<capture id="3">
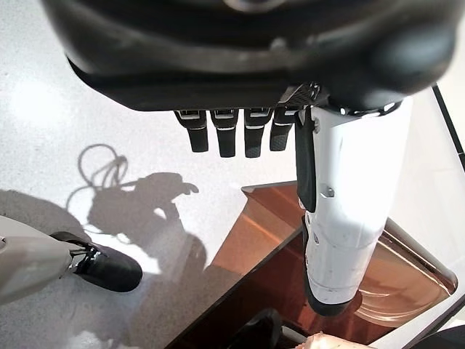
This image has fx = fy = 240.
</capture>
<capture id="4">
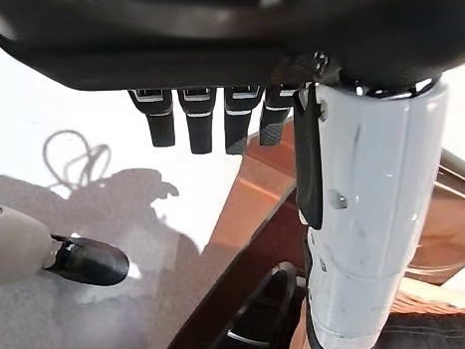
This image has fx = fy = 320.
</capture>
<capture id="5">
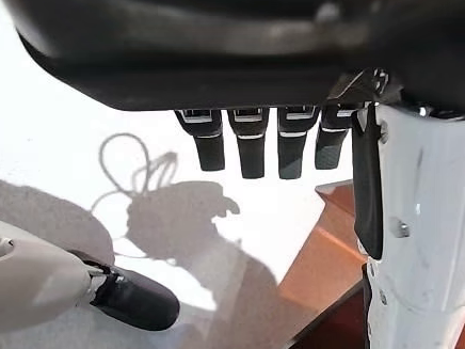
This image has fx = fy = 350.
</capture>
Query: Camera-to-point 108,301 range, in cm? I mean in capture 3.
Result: 43.9 cm
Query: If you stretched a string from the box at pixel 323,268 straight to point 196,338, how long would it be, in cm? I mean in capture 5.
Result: 23.3 cm
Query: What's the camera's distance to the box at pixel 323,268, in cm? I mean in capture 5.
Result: 56.6 cm
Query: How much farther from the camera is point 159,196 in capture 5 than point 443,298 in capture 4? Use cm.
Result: 28.1 cm
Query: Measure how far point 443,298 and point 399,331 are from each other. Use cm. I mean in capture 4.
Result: 4.7 cm
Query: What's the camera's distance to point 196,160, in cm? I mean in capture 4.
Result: 61.8 cm
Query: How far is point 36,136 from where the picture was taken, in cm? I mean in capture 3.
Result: 46.0 cm
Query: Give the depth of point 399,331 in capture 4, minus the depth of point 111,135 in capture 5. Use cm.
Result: -30.6 cm
